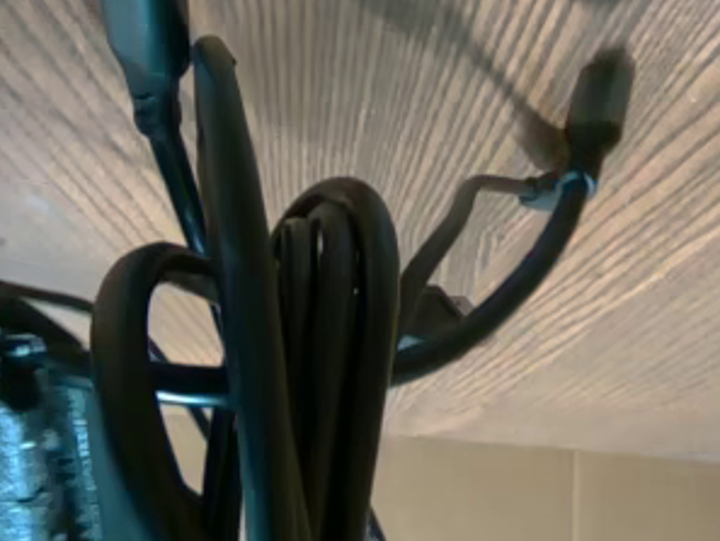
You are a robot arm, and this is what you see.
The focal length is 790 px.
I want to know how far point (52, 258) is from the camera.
14.7 inches
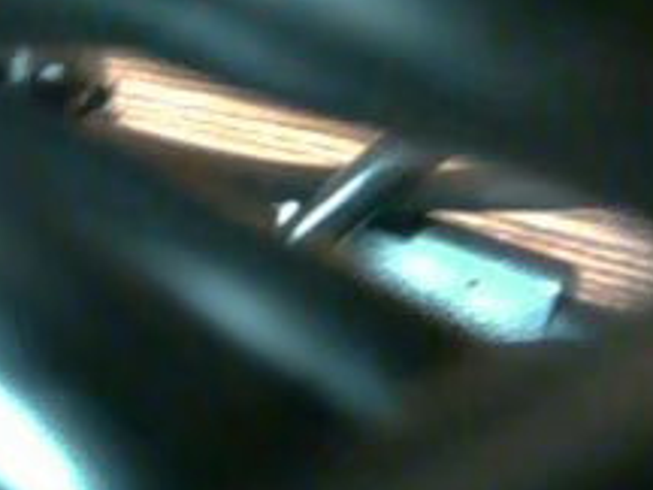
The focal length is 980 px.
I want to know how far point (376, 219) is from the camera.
7.9 inches
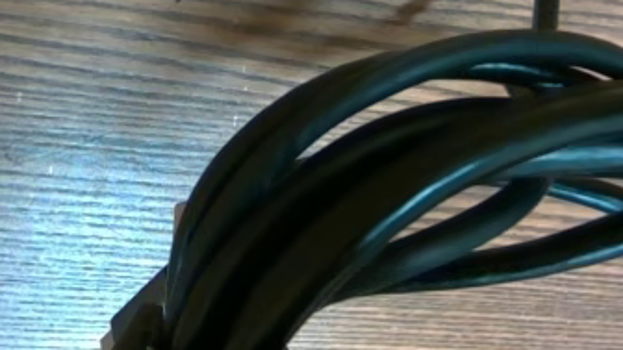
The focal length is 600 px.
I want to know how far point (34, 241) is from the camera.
6.7 inches
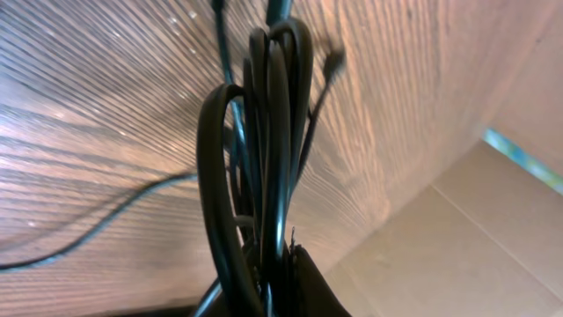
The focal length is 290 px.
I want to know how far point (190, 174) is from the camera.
9.0 inches
